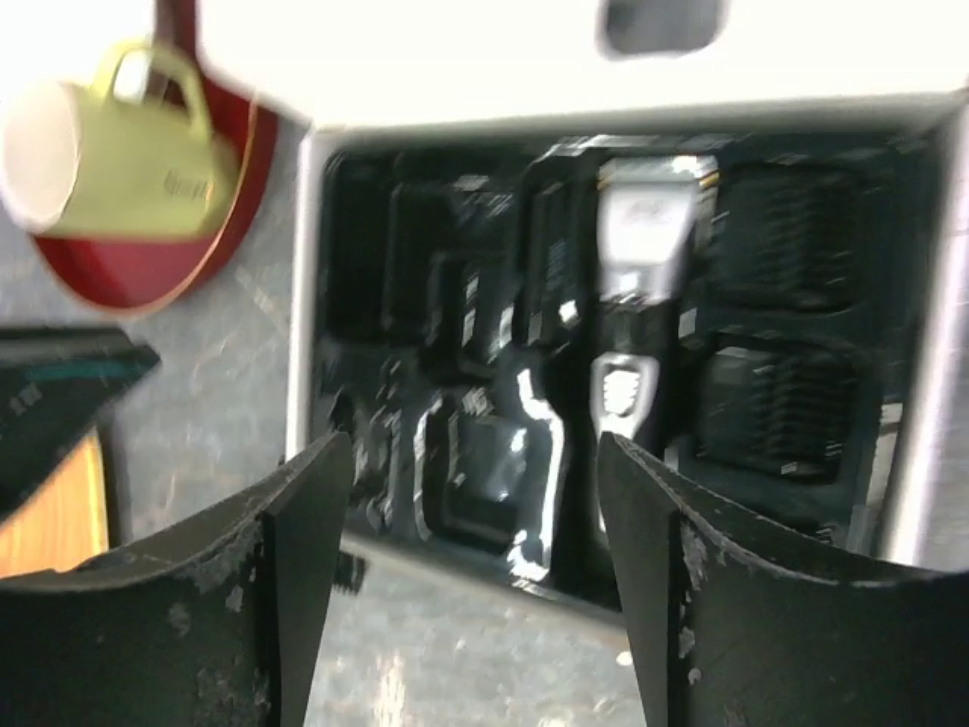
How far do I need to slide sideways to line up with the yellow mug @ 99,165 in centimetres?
19.3 left
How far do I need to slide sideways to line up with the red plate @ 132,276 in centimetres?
27.2 left
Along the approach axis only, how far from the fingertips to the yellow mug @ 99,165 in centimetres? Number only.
19.4
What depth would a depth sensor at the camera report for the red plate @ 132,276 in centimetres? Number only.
46.3
